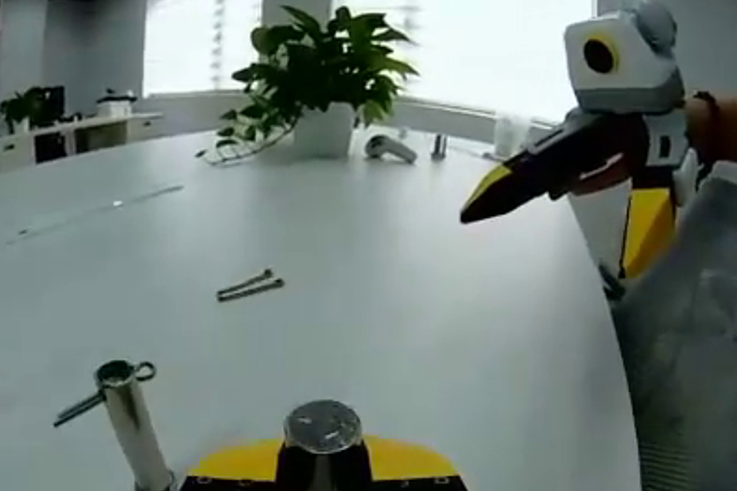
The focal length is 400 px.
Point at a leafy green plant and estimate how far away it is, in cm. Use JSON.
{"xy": [312, 64], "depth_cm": 76.7}
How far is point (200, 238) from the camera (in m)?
0.38
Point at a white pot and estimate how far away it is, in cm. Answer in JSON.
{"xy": [319, 133], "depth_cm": 82.3}
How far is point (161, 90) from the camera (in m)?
3.54
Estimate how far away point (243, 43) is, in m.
2.88
